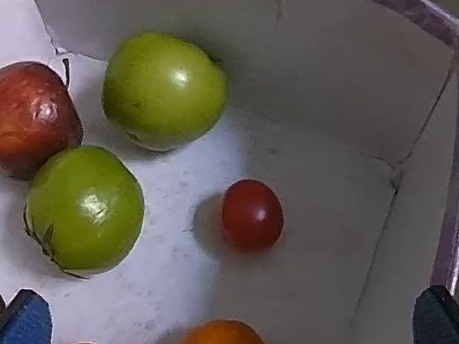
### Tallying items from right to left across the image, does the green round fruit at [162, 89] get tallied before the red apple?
yes

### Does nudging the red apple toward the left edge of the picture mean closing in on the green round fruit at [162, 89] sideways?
no

